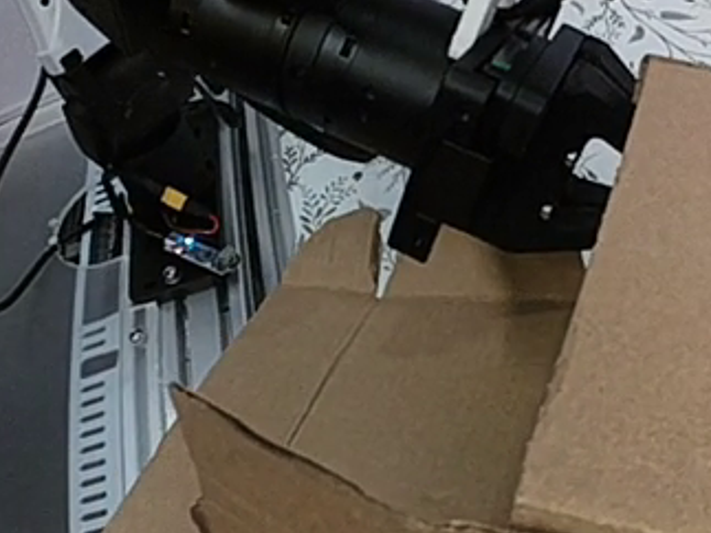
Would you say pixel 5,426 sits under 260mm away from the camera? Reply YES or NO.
NO

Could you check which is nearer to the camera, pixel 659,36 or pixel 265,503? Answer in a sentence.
In this photo, of pixel 659,36 and pixel 265,503, the one closer to the camera is pixel 265,503.

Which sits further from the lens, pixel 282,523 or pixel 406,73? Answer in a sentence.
Of pixel 406,73 and pixel 282,523, the camera is farther from pixel 406,73.

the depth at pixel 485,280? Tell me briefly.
Pixel 485,280 has a depth from the camera of 283mm.

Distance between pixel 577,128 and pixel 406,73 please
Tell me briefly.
As the crow flies, pixel 577,128 to pixel 406,73 is 55mm.

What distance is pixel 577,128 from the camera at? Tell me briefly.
The range from the camera to pixel 577,128 is 215mm.

